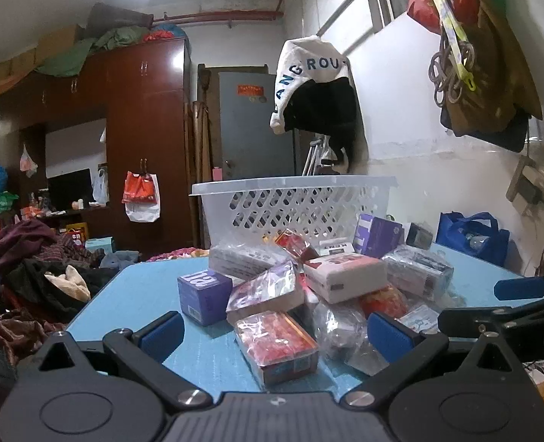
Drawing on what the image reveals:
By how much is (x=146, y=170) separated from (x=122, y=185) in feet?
0.872

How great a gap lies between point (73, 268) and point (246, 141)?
2.227 meters

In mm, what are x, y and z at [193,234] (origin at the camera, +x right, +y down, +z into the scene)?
(-718, 114, 2532)

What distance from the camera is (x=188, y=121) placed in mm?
2531

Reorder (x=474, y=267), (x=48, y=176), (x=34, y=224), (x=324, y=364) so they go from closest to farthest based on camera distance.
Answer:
(x=324, y=364)
(x=474, y=267)
(x=34, y=224)
(x=48, y=176)

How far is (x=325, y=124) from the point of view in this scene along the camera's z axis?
4.743 ft

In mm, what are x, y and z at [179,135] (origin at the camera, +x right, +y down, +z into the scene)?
(-828, -783, 2388)

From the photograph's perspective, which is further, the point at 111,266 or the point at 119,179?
the point at 119,179

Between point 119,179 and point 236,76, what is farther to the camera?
point 236,76

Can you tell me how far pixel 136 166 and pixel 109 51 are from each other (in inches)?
50.61

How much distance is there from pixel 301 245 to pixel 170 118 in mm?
2448

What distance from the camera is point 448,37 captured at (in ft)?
1.505

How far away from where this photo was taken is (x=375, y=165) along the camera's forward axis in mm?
1385

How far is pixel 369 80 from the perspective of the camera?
1.324 meters

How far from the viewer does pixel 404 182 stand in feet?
3.747

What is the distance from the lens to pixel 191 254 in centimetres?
141.9

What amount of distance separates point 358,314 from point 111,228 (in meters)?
2.696

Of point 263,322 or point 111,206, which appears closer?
point 263,322

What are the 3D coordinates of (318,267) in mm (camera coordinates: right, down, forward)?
(37, 36, 221)

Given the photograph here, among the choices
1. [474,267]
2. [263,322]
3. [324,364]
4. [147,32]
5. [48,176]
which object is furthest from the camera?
[48,176]

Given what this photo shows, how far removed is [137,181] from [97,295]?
2259mm

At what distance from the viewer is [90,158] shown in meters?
2.637

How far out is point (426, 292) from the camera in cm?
20.9
